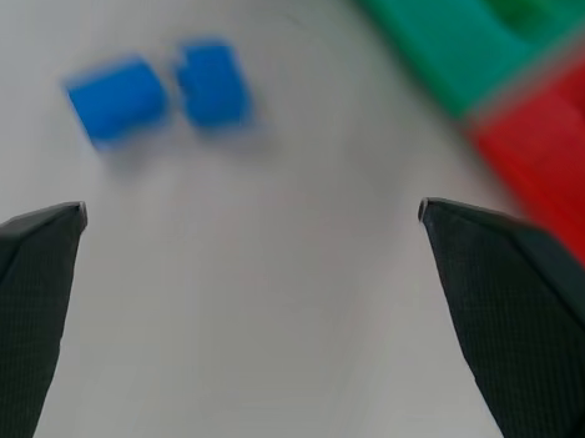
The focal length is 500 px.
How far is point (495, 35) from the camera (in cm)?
16.5
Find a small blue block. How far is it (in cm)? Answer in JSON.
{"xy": [119, 99], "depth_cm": 18.8}
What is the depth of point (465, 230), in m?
0.09
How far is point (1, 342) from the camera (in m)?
0.06
